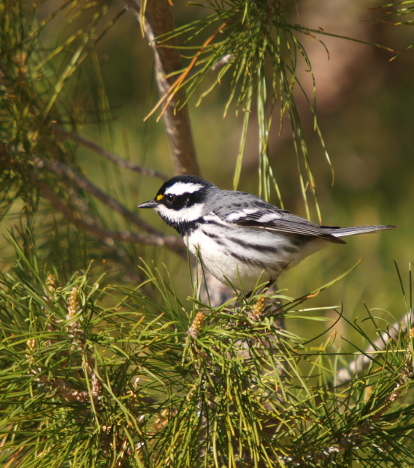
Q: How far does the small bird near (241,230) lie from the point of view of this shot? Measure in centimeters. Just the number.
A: 37.7
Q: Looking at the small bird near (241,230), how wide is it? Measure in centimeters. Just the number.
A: 4.3
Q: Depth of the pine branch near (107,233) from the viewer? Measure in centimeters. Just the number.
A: 36.9
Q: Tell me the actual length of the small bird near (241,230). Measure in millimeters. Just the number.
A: 121
